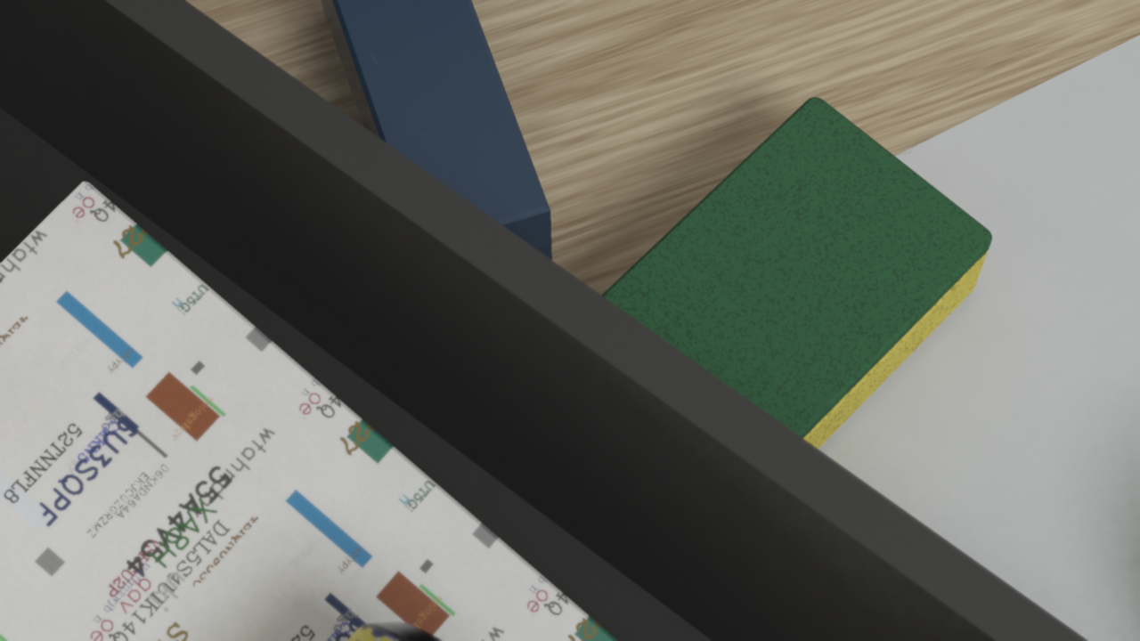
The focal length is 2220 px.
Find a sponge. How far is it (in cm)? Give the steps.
Location: (808, 271)
Edge pixels: (716, 186), (900, 365)
Apparent size = √((900 − 716)² + (365 − 186)²) = 257 px
True size ≈ 6.4 cm
Distance from the camera = focal length × true size / apparent size = 2220 × 6.4 / 257 = 55.3 cm
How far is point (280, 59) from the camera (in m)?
0.603
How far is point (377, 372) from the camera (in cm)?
54.6
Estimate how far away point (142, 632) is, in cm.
44.0
